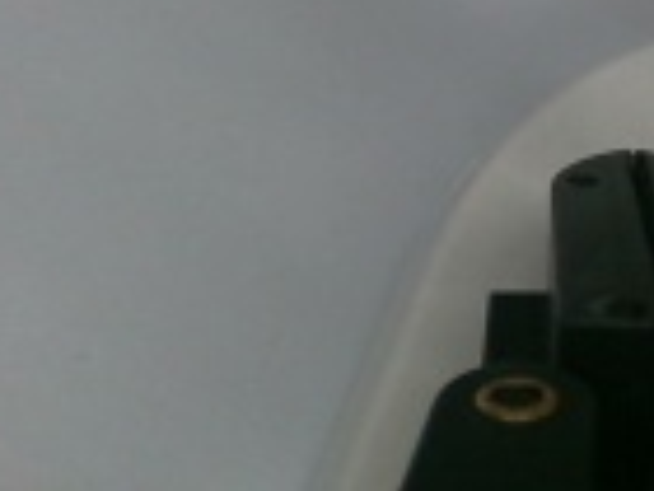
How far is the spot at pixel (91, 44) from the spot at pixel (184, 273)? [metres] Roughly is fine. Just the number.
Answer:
0.03
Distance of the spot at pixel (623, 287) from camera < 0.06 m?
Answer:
nope
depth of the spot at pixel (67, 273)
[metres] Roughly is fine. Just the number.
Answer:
0.14
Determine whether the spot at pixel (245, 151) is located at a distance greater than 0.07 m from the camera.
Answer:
yep
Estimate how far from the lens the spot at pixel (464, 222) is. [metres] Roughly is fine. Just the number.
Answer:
0.11
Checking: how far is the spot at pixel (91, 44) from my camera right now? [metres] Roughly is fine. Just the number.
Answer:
0.15
